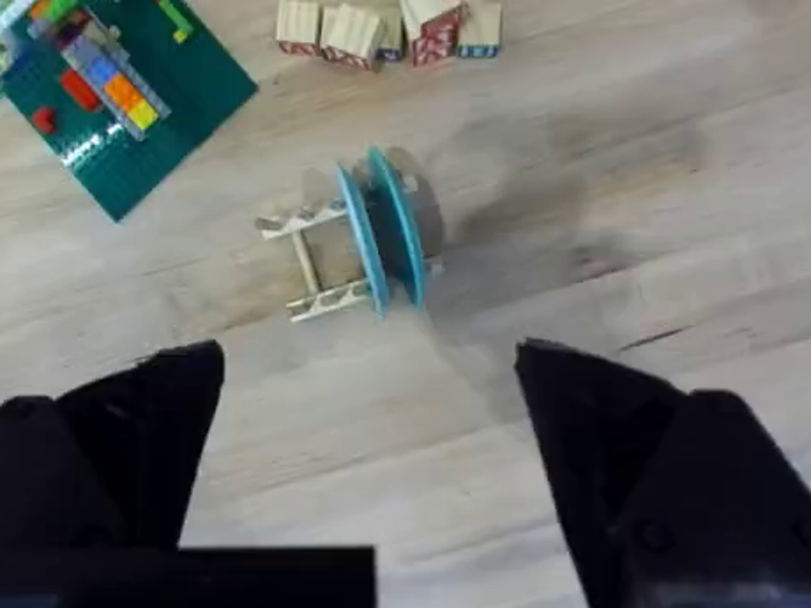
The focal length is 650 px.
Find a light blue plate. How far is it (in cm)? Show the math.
Location: (354, 200)
Opposite edges: (343, 169), (385, 308)
Span in the image = √((385 − 343)² + (308 − 169)²) = 145 px
True span ≈ 9.4 cm
Depth = focal length × true span / span in the image = 650 × 9.4 / 145 = 42.1 cm
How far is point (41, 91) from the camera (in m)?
0.52
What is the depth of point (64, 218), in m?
0.53
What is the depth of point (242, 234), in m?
0.52
